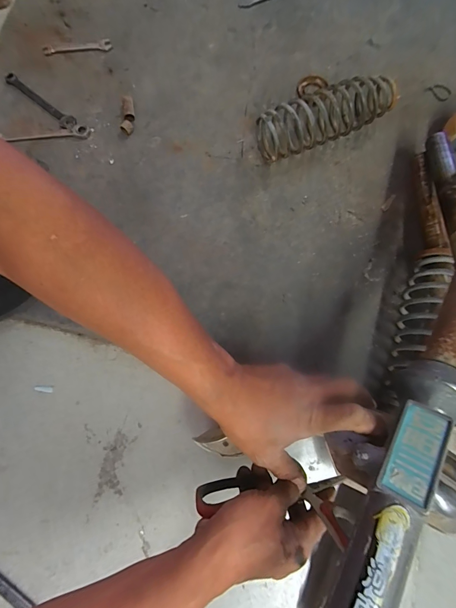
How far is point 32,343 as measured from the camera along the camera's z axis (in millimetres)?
480

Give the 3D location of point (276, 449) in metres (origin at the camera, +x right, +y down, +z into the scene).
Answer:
(0.046, 0.137, 0.303)

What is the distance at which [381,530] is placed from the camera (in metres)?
0.225

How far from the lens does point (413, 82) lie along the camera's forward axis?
1.896 ft

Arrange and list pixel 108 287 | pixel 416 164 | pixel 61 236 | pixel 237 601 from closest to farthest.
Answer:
pixel 61 236
pixel 108 287
pixel 237 601
pixel 416 164

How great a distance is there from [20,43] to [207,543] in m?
0.819

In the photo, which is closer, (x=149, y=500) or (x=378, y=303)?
(x=149, y=500)

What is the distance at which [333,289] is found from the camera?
0.489 meters

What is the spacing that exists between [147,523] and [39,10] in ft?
2.969

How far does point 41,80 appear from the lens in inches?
22.28

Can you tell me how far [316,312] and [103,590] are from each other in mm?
387

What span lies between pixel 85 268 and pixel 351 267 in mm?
404

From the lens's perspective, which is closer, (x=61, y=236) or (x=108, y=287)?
(x=61, y=236)

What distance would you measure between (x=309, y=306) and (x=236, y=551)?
0.317 m

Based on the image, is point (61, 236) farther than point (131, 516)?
No

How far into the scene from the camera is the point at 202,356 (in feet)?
0.892

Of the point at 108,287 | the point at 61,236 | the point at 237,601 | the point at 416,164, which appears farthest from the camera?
the point at 416,164

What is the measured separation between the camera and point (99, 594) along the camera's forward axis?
0.800 ft

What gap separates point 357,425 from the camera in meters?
0.274

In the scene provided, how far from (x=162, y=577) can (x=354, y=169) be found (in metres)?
0.589

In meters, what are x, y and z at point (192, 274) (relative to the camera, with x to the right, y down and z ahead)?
(-0.054, -0.046, 0.495)

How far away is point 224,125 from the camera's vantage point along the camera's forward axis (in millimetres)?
549

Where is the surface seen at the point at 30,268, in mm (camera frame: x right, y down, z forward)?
(-125, -23, 204)
